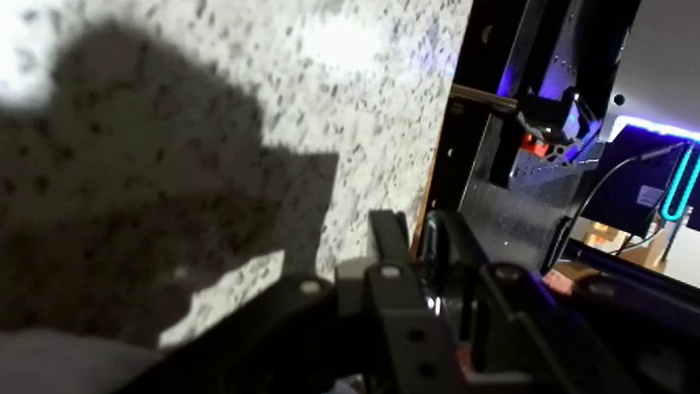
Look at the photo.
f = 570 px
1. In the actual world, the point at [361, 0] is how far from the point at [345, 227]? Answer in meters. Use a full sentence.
From the point at [361, 0] to the point at [345, 227] it is 0.077 m.
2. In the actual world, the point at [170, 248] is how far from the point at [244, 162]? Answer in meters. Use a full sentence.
From the point at [170, 248] to the point at [244, 162] it is 0.027 m.
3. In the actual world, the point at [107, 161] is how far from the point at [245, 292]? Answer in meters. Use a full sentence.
From the point at [107, 161] to the point at [245, 292] it is 0.067 m.
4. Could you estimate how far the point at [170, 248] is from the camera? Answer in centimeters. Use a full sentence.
In this image, the depth of the point at [170, 248] is roughly 12.2 cm.
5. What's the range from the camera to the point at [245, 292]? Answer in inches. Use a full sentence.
Relative to the camera, the point at [245, 292] sits at a depth of 6.1 in.
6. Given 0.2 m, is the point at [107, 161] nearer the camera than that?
Yes.
